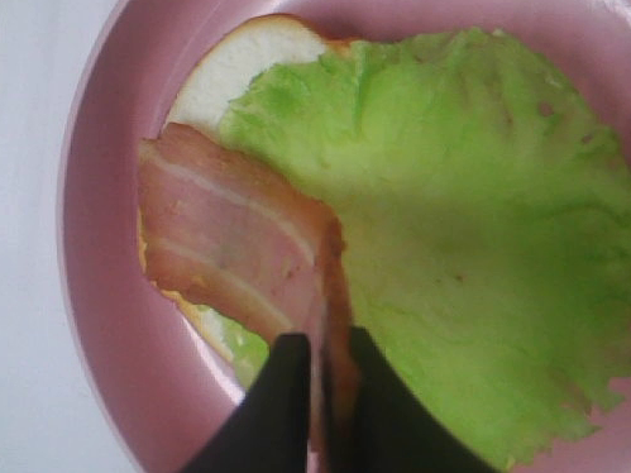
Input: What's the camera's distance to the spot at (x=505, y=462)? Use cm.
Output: 15.4 centimetres
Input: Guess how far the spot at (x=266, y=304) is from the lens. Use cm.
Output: 16.8 centimetres
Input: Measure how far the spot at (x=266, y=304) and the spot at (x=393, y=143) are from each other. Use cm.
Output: 5.4 centimetres
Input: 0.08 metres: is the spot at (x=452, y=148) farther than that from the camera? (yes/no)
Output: Yes
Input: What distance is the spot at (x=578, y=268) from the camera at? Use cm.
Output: 14.3 centimetres
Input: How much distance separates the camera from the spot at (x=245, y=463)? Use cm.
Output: 7.7 centimetres
